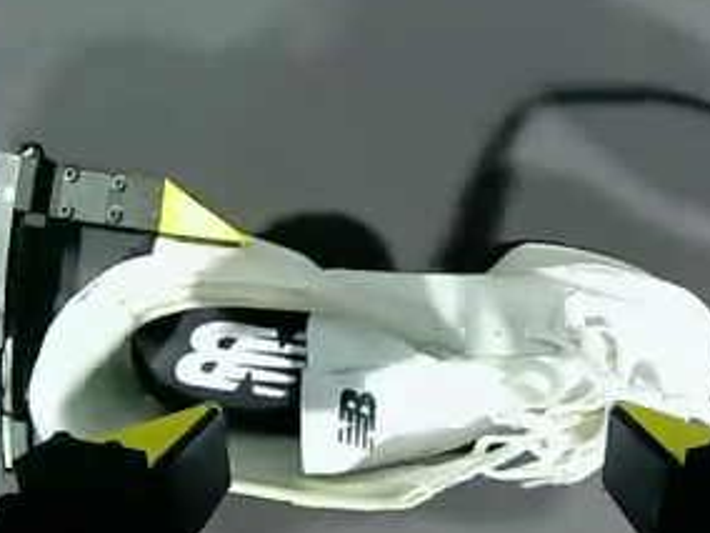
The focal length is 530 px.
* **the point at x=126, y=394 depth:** 179 millimetres.
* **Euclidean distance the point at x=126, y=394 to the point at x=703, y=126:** 327 millimetres.
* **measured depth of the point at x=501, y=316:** 173 millimetres.
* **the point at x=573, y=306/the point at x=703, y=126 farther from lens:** The point at x=703, y=126.
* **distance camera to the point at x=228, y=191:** 239 millimetres.
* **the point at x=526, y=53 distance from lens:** 245 millimetres.
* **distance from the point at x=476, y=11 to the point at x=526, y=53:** 34 millimetres.
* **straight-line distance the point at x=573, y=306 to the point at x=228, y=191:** 157 millimetres.
